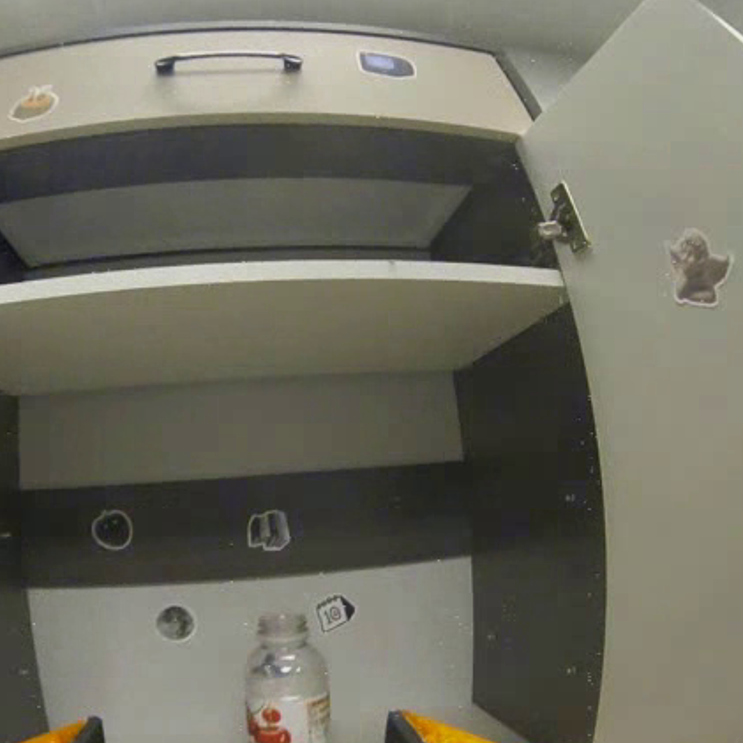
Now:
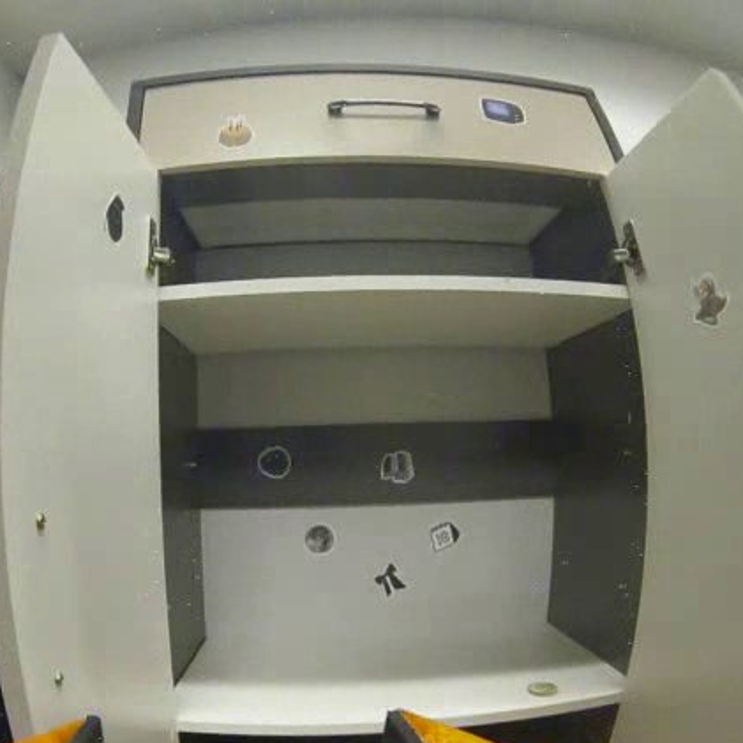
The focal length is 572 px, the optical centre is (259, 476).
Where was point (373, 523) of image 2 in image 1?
[243, 600]
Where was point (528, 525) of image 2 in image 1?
[441, 595]
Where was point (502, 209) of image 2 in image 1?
[391, 192]
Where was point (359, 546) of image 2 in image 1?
[226, 629]
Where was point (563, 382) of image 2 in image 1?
[476, 411]
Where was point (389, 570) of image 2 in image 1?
[267, 658]
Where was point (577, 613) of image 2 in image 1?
[513, 699]
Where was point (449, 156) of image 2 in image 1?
[313, 112]
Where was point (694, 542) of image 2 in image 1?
[685, 622]
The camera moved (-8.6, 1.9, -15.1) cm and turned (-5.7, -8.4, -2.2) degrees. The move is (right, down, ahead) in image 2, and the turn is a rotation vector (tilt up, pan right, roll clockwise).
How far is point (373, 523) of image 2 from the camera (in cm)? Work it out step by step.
Match in image 1: (243, 600)
Lens distortion: too large to triangulate
Depth ≈ 72.8 cm
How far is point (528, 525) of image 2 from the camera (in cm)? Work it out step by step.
Match in image 1: (441, 595)
Lens distortion: too large to triangulate
Depth ≈ 71.7 cm
